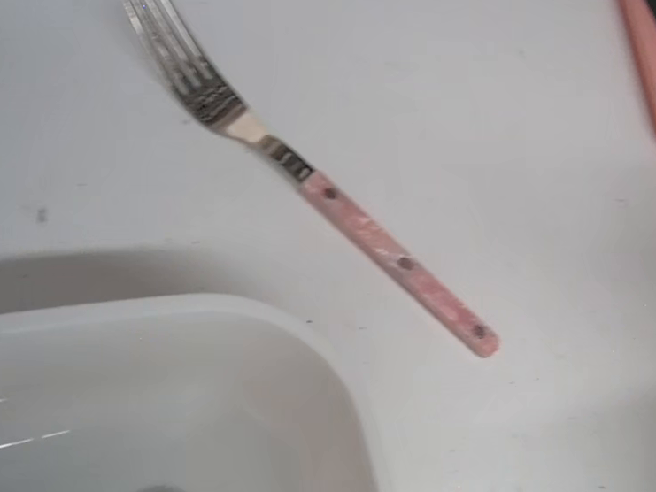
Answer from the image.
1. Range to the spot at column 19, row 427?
~223mm
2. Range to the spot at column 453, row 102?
~346mm
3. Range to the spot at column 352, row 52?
~347mm
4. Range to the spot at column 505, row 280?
~298mm
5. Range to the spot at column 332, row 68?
~338mm
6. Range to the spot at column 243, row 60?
~328mm
